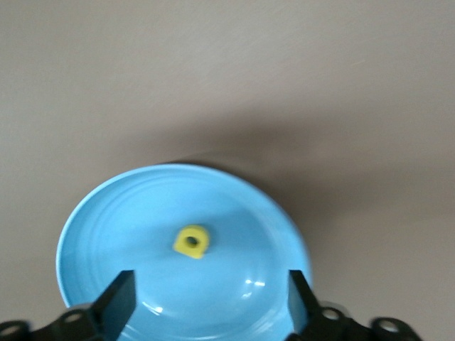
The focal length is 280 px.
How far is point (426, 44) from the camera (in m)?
0.185
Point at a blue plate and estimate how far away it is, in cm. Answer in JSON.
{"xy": [226, 295], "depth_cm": 23.9}
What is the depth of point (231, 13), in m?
0.182
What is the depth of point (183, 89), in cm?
19.7
